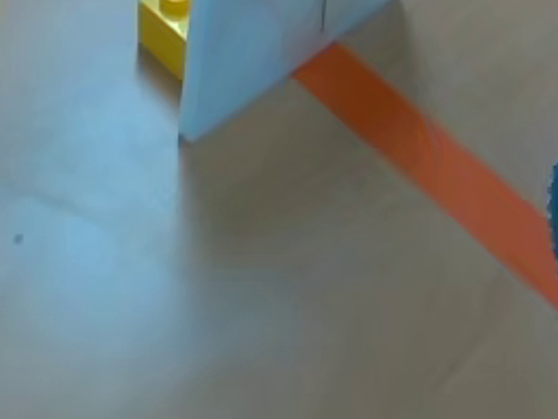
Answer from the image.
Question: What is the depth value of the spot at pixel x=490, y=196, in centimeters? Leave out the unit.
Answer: 24

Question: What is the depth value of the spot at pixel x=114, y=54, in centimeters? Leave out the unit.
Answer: 24

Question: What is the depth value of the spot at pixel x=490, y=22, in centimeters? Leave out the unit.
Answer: 27

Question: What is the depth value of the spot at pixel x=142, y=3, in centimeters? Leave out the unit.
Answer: 23

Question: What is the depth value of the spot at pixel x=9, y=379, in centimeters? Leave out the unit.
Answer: 20

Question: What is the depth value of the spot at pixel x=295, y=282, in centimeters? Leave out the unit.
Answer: 22

